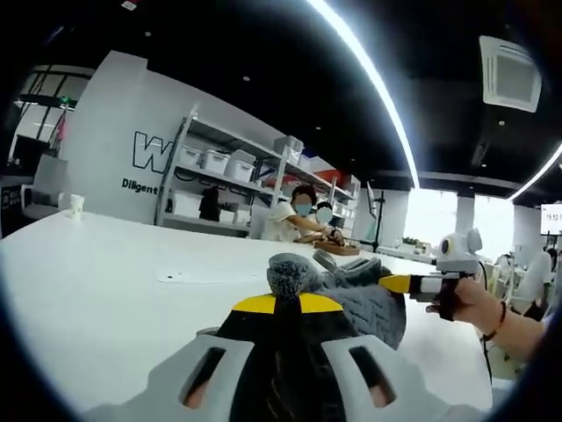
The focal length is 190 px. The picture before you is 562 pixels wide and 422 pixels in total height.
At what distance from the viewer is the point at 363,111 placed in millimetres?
2484

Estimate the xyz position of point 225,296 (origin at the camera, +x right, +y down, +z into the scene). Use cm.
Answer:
(-10.2, 14.6, 28.4)

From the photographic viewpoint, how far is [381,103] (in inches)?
85.61

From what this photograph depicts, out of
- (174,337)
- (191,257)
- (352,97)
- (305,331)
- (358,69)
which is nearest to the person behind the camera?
(305,331)

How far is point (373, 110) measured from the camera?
2.382 metres

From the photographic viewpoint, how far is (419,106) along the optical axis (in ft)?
6.279

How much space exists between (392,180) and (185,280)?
536.8cm

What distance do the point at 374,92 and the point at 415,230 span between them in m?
3.952

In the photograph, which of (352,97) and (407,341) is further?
(352,97)

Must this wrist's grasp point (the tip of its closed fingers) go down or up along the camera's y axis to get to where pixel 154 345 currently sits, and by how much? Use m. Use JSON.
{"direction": "down", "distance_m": 0.086}

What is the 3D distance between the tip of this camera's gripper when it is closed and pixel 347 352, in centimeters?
7.8

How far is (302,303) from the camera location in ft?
0.316

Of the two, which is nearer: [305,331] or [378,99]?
[305,331]

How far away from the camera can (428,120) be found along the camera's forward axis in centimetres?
207.7

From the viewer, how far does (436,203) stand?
392.9 cm

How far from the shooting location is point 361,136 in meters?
3.163

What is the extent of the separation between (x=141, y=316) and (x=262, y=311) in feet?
0.612

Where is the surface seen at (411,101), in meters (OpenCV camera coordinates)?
(1.868, -1.623, 1.900)

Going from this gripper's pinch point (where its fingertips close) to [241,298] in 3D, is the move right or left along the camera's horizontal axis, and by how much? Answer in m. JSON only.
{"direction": "left", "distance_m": 0.075}

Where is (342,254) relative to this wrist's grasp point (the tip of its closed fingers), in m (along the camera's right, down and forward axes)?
(0.386, 0.235, 1.058)

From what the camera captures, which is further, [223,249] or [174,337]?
[223,249]

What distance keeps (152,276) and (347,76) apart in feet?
8.933

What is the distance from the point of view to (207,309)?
8.95 inches

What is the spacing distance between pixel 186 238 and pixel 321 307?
1.842ft

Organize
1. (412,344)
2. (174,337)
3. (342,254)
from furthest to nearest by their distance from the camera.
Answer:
(342,254) > (412,344) > (174,337)

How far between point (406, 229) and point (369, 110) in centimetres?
360.7

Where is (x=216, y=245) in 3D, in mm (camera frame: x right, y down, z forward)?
(-225, 112, 579)
